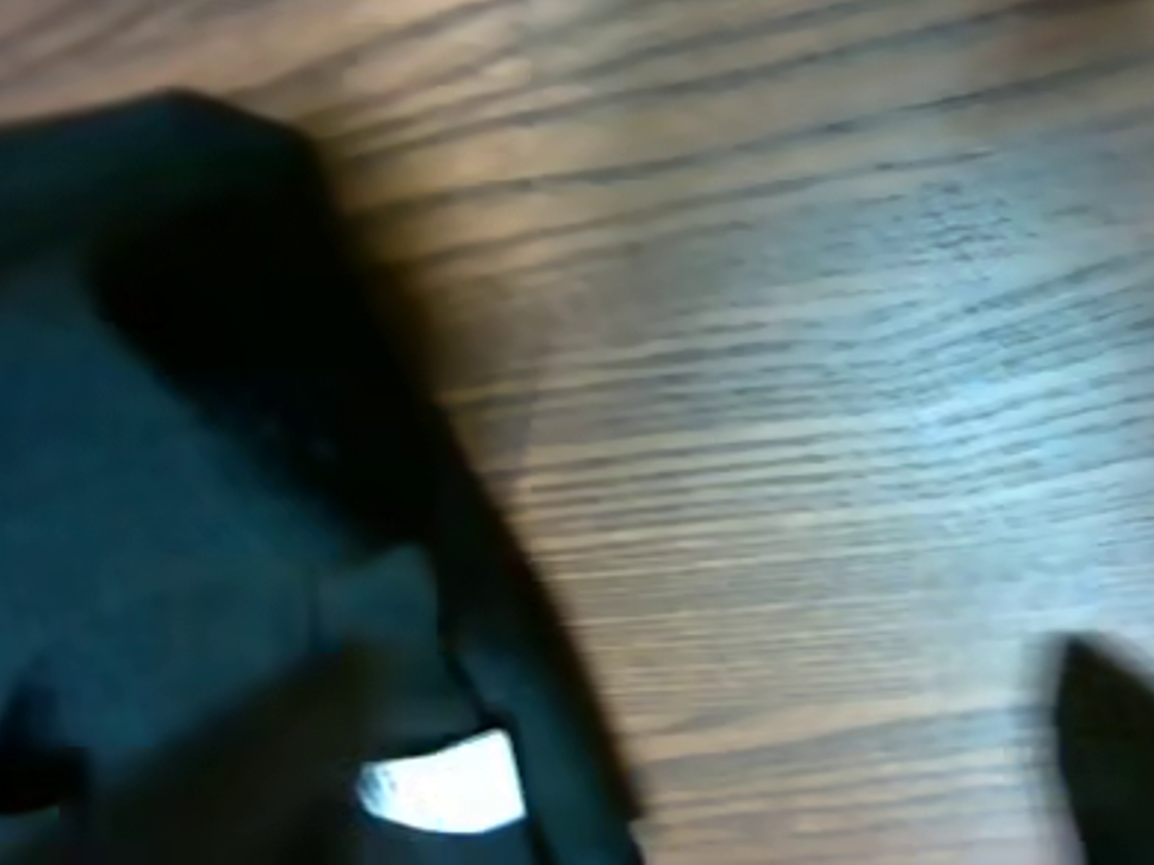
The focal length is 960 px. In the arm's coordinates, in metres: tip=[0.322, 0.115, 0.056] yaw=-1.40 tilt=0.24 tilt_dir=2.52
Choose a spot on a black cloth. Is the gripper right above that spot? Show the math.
Black cloth: pixel (134, 494)
Spot straight below the gripper: (785, 324)
Offset right in the image ≈ -0.100 m
Offset up in the image ≈ -0.024 m
Image right, in the arm's axes = (cos(yaw), sin(yaw)) = (cos(-1.40), sin(-1.40)) = (0.170, -0.985)
Image up, in the arm's axes = (-sin(yaw), cos(yaw)) = (0.985, 0.170)
Move = offset right × image right + offset up × image up = -0.100 × (0.170, -0.985) + (-0.024) × (0.985, 0.170) = (-0.041, 0.094) m
Target = tip + move = (0.322, 0.115) + (-0.041, 0.094) = (0.281, 0.209) m
Distance to move = √((-0.041)² + 0.094²) = 0.103 m
Lined up (within 0.02 m)? 0.103 ≥ 0.02, so no
